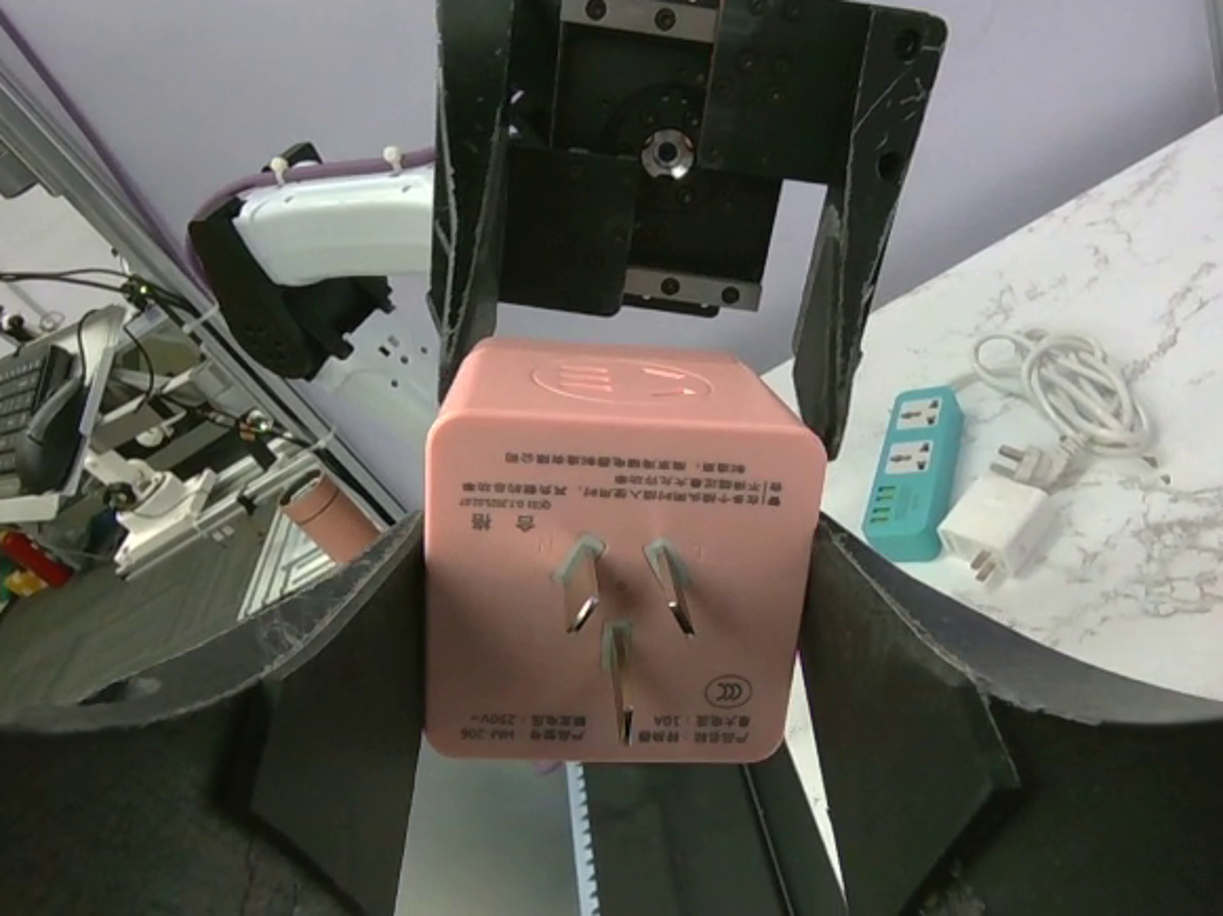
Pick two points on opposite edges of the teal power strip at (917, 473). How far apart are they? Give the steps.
Physical size ~ 5.4 cm
Edges: (879, 466), (952, 480)
Apparent size = sqrt((952 - 879)**2 + (480 - 466)**2) = 74 px
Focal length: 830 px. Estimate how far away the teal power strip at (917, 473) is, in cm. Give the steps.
Distance = focal length * physical size / apparent size = 830 * 5.4 / 74 = 60.6 cm
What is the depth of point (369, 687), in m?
0.101
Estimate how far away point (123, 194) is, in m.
0.750
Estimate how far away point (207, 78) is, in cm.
72.0
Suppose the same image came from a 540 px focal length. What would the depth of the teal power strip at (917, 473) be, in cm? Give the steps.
Distance = focal length * physical size / apparent size = 540 * 5.4 / 74 = 39.4 cm
